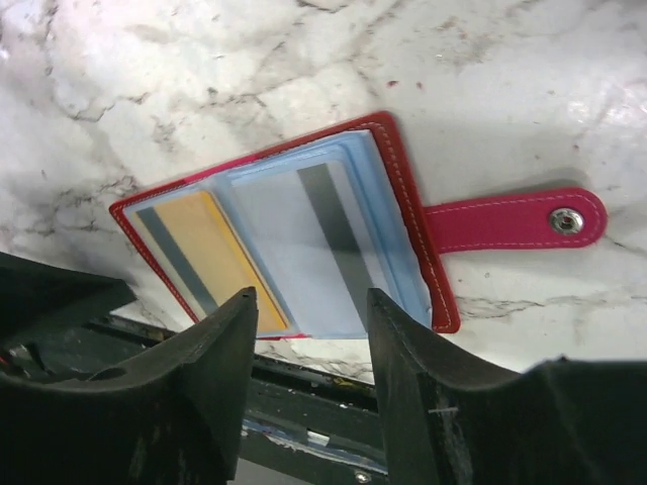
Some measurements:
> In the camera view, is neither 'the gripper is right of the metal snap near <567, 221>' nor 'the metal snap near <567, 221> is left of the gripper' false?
no
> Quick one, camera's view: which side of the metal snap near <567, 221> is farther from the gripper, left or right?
right
